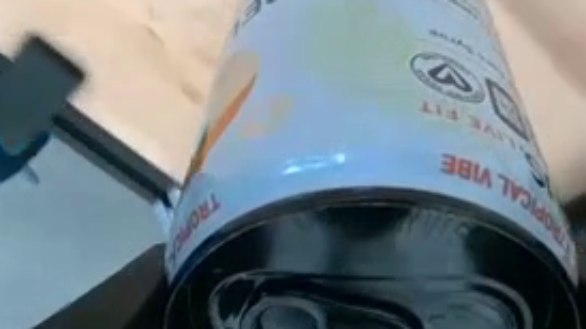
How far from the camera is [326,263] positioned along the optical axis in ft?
0.26

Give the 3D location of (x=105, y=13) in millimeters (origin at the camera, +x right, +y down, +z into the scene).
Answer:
(-65, -52, 240)

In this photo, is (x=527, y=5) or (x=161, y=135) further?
(x=161, y=135)

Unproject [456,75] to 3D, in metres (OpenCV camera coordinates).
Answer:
(0.022, -0.012, 0.093)

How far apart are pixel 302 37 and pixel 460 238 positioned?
0.04 metres

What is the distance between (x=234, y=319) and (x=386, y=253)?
21 millimetres

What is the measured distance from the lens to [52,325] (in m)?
0.08

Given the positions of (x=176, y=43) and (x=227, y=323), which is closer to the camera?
(x=227, y=323)

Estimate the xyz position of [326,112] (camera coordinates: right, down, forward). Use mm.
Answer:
(4, -6, 85)

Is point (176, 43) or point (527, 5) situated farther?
point (176, 43)

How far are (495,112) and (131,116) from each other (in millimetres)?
198

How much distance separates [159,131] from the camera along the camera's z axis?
0.27 m

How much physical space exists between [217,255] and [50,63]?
19.6cm

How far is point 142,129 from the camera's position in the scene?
272 mm

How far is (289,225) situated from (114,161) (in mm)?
214

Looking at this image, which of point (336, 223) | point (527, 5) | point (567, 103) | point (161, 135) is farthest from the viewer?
point (161, 135)

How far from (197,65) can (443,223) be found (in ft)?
0.60

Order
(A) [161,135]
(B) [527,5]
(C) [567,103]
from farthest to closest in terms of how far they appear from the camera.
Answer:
(A) [161,135] > (C) [567,103] > (B) [527,5]

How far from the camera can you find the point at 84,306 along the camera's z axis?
0.08 metres

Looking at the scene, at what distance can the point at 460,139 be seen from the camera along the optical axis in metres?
0.08

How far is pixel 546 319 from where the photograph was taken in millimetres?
82

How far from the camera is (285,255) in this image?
3.11 inches

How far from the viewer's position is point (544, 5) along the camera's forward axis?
21.4cm
